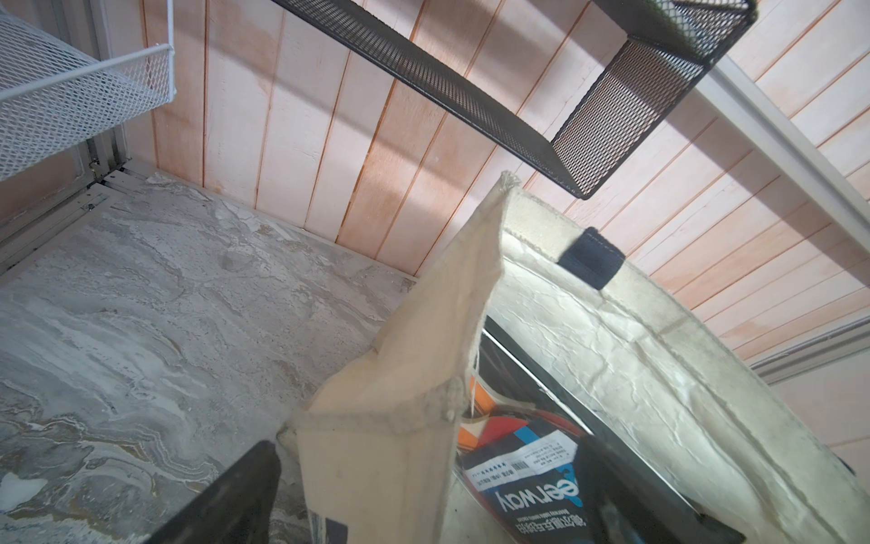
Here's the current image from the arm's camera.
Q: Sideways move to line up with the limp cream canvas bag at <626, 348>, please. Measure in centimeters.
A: right by 12.8
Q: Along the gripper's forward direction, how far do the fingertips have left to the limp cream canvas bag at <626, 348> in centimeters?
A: 9.4
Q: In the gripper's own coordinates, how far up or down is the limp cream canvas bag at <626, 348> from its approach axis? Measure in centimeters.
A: down by 3.9
